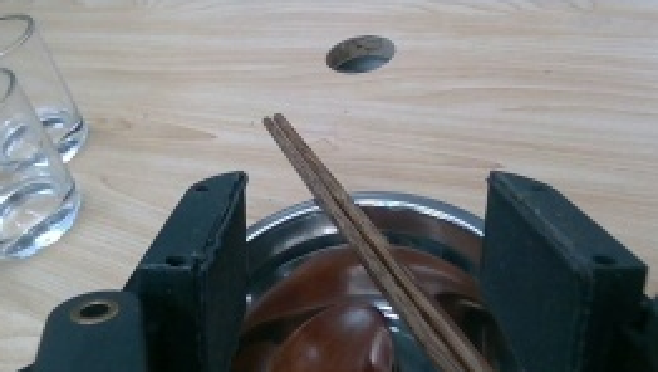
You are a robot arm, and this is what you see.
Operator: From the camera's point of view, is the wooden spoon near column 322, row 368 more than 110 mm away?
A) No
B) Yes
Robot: B) Yes
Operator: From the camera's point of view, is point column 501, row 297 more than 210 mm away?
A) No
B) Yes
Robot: A) No
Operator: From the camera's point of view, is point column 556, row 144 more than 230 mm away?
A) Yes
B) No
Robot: A) Yes
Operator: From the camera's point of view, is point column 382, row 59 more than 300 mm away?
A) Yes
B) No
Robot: A) Yes
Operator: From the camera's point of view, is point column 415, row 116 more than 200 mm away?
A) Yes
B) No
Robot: A) Yes
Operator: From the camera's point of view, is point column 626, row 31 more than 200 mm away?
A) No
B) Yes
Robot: B) Yes
